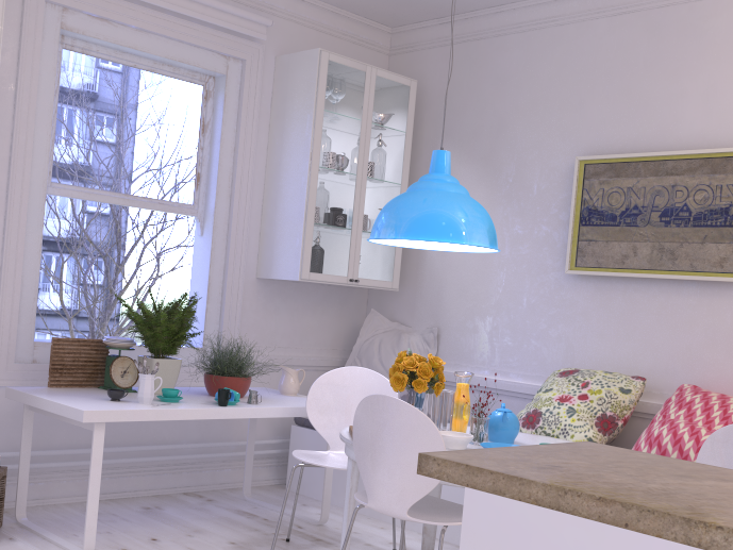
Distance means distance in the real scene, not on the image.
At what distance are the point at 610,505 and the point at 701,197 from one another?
10.7 ft

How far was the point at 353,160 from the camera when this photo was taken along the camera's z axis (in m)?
5.55

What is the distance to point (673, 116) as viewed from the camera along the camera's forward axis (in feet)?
15.8

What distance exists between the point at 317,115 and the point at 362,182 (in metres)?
0.51

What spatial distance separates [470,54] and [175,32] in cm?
179

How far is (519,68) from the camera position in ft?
18.1

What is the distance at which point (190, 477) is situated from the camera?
5.28 meters

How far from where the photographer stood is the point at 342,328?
6082 millimetres

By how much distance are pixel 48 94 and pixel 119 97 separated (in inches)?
18.8

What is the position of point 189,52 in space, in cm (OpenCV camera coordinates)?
(-98, -123, 523)

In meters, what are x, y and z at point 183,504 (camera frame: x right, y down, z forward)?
(-0.96, 1.21, 4.90)

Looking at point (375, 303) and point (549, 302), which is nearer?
point (549, 302)

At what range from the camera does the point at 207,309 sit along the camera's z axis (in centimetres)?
538

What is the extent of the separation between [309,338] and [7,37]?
2.48 metres

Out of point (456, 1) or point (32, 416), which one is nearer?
point (32, 416)

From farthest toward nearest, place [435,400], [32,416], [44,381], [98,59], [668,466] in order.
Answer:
1. [98,59]
2. [44,381]
3. [32,416]
4. [435,400]
5. [668,466]

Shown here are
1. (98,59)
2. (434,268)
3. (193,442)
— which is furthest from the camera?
(434,268)

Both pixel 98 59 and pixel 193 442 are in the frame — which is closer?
pixel 98 59

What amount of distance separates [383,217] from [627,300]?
1650 millimetres

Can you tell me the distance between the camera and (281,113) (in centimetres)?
553

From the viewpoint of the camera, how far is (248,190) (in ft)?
18.0

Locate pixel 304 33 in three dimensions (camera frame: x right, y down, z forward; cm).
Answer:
(-38, -146, 576)

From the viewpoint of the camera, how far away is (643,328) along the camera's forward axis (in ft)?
15.8
